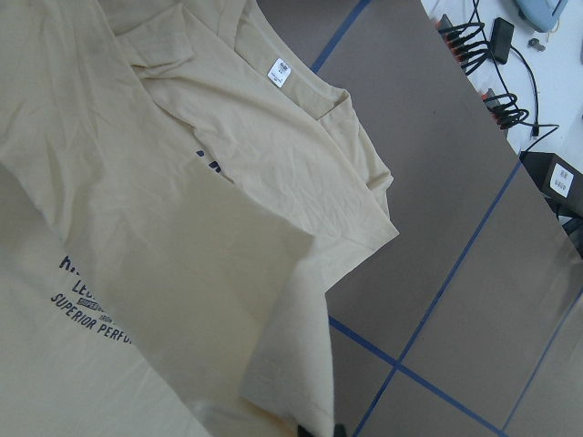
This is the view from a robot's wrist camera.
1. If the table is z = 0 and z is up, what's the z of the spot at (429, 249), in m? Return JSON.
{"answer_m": 0.000}
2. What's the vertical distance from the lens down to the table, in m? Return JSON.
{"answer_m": 0.428}
